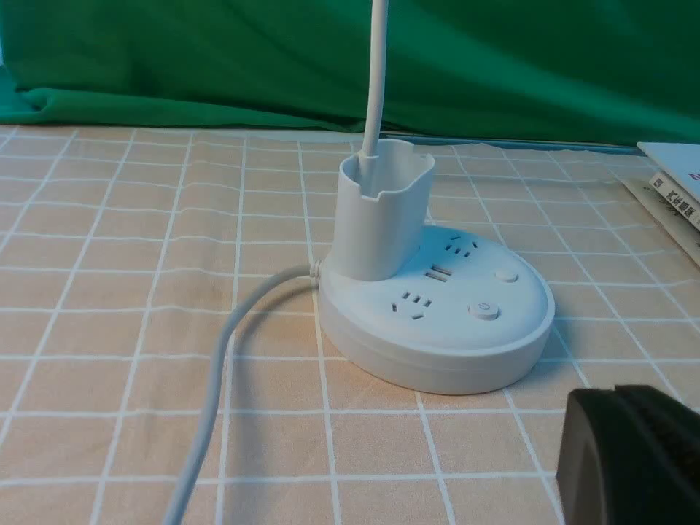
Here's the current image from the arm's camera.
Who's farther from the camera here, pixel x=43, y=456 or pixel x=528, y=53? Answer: pixel x=528, y=53
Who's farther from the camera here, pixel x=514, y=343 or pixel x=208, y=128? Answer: pixel x=208, y=128
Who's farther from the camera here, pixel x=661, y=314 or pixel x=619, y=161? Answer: pixel x=619, y=161
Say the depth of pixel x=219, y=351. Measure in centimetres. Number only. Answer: 36
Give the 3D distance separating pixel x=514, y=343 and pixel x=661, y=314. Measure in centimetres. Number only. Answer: 14
